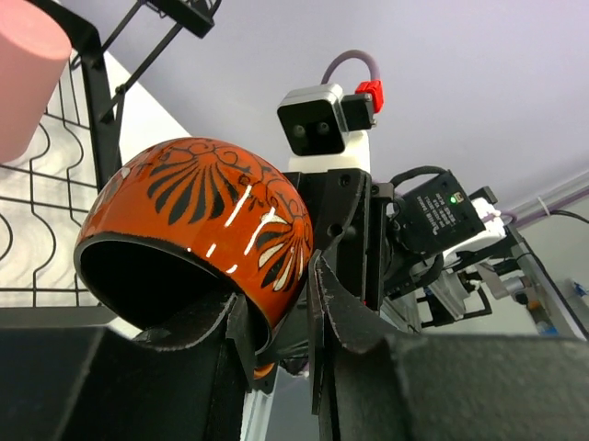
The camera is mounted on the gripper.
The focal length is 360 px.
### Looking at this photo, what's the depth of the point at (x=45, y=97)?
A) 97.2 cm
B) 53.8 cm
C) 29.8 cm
C

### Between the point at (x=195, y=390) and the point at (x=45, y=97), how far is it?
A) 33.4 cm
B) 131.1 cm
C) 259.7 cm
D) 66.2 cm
A

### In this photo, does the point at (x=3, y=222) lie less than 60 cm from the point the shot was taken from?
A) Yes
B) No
A

